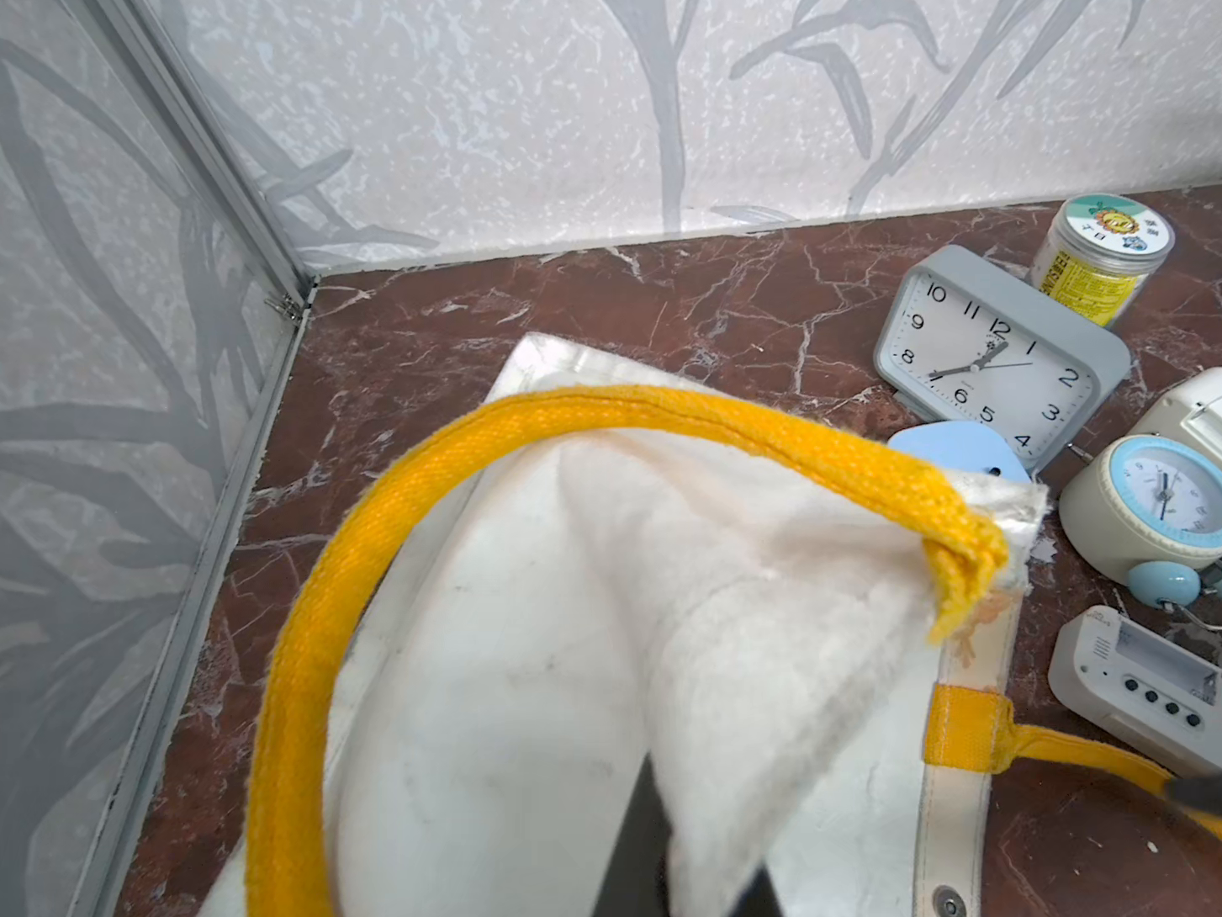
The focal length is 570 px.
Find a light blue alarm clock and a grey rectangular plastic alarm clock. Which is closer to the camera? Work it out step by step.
Light blue alarm clock: at (1150, 510), depth ≈ 35.3 cm
Grey rectangular plastic alarm clock: at (987, 356), depth ≈ 39.7 cm
Compare the depths: 35.3 < 39.7
Closer: light blue alarm clock
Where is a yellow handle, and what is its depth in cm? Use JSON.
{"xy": [976, 738], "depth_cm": 28.1}
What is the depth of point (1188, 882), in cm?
28.2
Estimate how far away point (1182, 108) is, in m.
0.61
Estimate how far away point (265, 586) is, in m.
0.37
